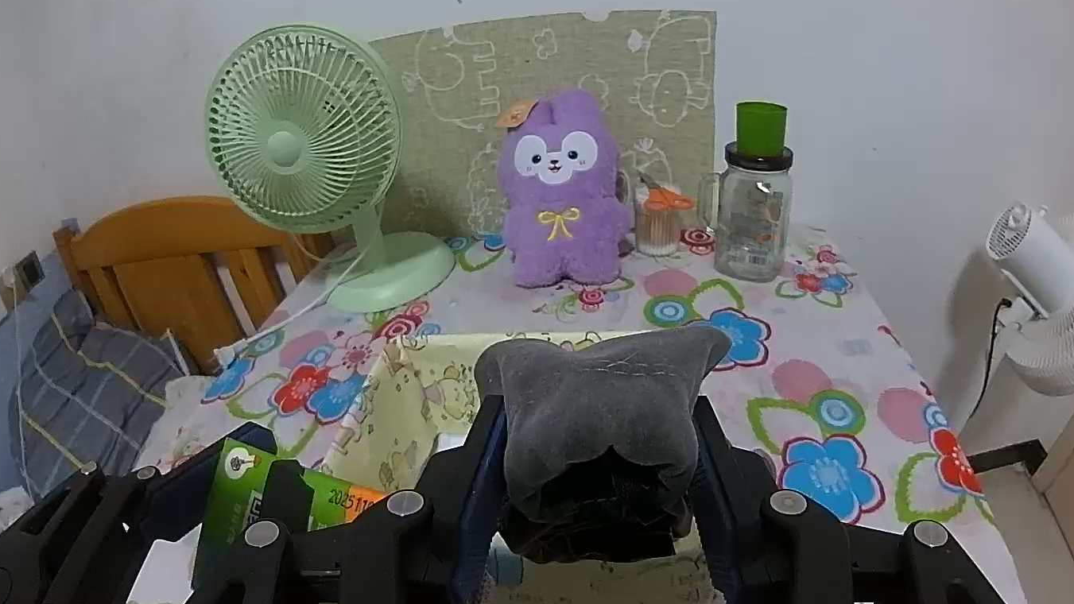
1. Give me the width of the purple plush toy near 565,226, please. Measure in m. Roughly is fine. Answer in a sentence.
The width across the purple plush toy near 565,226 works out to 0.12 meters.
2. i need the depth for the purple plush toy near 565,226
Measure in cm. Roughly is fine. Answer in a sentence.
The camera is separated from the purple plush toy near 565,226 by 50 centimeters.
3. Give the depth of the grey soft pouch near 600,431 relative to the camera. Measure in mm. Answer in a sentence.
From where the picture was taken, the grey soft pouch near 600,431 is about 88 millimeters away.
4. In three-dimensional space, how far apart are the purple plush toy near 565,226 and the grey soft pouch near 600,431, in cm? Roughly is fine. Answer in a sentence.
Measured in 3D, the distance from the purple plush toy near 565,226 to the grey soft pouch near 600,431 is 43 centimeters.
